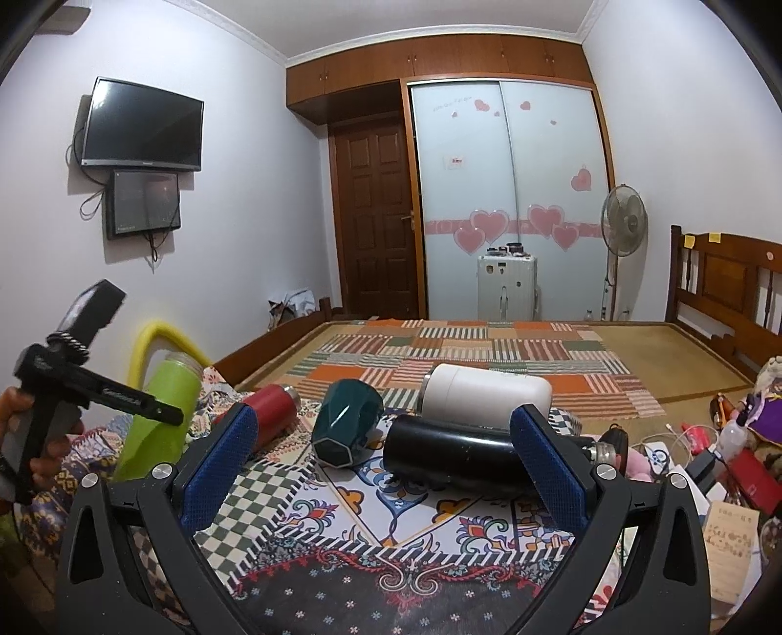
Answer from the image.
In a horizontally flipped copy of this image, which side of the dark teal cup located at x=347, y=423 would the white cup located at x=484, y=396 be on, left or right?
left
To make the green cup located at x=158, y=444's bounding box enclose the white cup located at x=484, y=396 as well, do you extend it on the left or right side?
right
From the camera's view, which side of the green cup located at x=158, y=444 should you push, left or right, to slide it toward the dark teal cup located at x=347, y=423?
left
